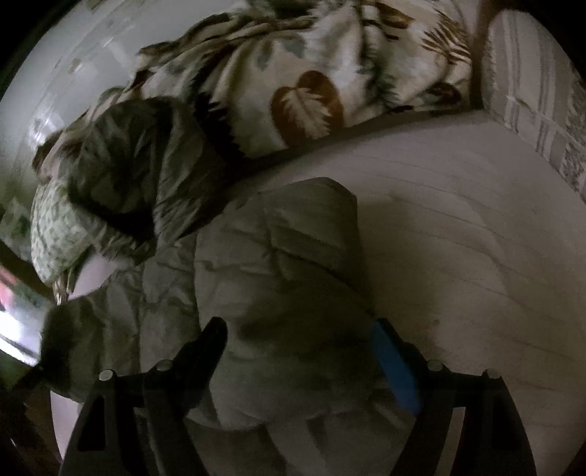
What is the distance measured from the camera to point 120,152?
0.22m

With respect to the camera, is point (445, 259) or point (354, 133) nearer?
point (445, 259)

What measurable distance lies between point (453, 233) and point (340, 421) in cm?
20.1

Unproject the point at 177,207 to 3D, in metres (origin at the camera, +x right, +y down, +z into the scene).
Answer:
(-0.160, -0.066, 0.267)

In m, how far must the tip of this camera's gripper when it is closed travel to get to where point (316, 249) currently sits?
0.04

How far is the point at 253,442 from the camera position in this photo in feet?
0.42

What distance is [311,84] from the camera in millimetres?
256

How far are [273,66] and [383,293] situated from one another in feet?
1.13

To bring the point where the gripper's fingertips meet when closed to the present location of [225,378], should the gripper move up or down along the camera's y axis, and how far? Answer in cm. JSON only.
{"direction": "down", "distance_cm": 3.7}

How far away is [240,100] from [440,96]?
31.2 cm

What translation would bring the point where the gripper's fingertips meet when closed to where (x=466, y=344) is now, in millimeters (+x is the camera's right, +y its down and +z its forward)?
(140, 36, 10)

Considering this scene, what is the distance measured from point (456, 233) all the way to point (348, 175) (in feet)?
0.52

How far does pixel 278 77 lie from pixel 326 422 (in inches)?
15.88

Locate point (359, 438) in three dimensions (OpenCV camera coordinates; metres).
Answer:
(0.041, 0.119, 0.109)

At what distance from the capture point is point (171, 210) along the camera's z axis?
0.879 ft

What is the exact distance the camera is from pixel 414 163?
0.26 metres

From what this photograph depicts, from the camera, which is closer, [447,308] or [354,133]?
[447,308]

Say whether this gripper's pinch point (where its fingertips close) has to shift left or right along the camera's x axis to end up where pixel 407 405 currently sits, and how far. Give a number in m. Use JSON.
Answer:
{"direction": "right", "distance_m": 0.040}

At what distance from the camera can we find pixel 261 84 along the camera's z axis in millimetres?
263

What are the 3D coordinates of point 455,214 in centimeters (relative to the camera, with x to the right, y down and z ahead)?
(17.4, -4.6, 20.1)

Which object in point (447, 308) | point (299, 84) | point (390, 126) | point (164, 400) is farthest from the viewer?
point (390, 126)

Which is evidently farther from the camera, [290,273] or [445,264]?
[445,264]

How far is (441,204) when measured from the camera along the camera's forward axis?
21.3 centimetres

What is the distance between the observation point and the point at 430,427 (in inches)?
1.71

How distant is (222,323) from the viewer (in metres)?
0.11

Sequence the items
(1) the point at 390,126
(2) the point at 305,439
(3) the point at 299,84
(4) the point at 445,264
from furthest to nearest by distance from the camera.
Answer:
1. (1) the point at 390,126
2. (3) the point at 299,84
3. (4) the point at 445,264
4. (2) the point at 305,439

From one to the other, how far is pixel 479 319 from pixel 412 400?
0.14 m
